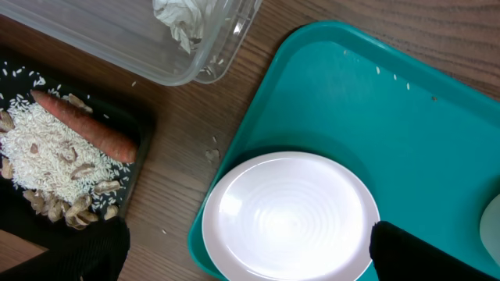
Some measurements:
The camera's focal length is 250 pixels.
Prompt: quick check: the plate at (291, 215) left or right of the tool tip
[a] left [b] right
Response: [b]

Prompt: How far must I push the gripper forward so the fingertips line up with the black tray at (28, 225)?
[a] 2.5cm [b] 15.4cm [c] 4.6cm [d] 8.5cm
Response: [b]

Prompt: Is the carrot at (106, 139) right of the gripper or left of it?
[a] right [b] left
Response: [b]

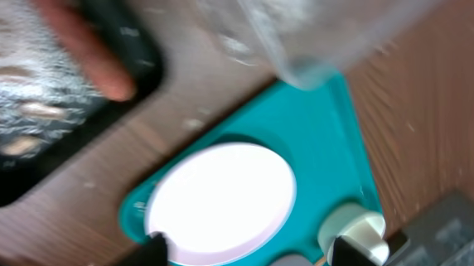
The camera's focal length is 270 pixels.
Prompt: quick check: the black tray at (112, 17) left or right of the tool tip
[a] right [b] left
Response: [b]

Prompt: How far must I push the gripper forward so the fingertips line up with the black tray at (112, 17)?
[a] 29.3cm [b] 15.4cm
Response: [b]

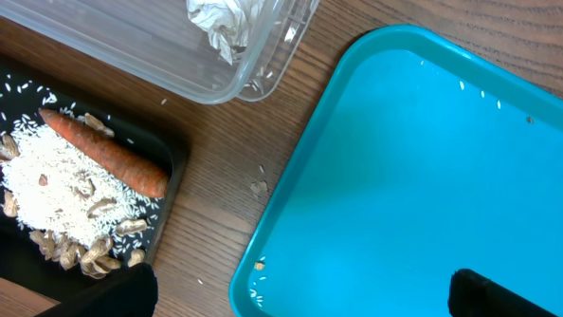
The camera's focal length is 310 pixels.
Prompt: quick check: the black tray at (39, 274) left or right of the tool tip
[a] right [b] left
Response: [b]

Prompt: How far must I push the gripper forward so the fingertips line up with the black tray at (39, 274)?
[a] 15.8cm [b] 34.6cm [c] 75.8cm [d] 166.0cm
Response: [a]

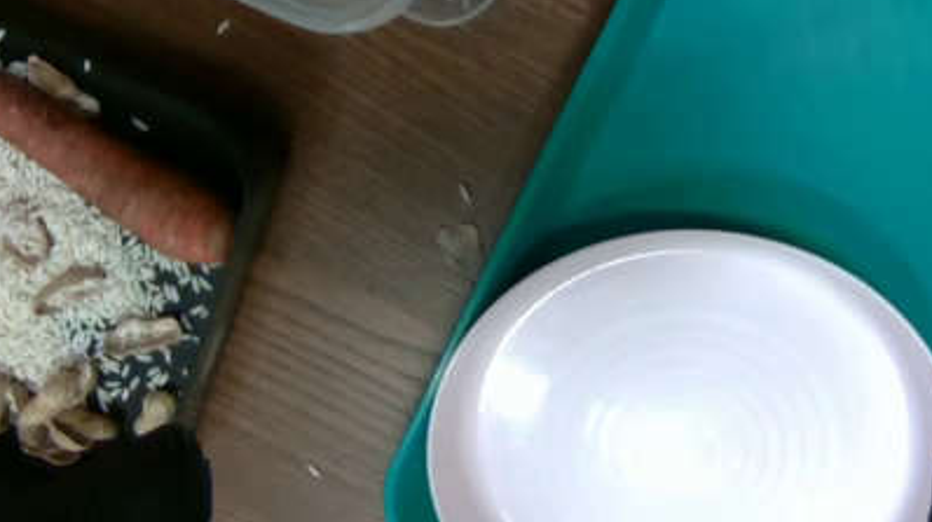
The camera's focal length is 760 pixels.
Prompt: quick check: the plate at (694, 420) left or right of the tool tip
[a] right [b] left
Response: [a]

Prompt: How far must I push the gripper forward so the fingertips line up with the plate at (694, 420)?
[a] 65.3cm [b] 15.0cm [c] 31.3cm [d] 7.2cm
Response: [b]

